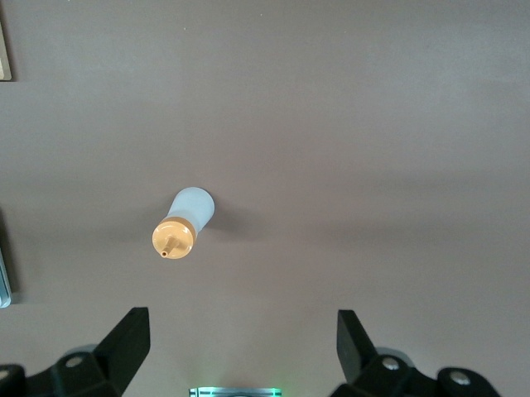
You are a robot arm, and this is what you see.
How far do I need to slide sideways to line up with the bottle seen at (184, 225)?
Answer:
9.3 centimeters left
In the direction the fingers point, how far is the bottle seen at (184, 225) ahead of the jaws?
Answer:
24.9 centimeters
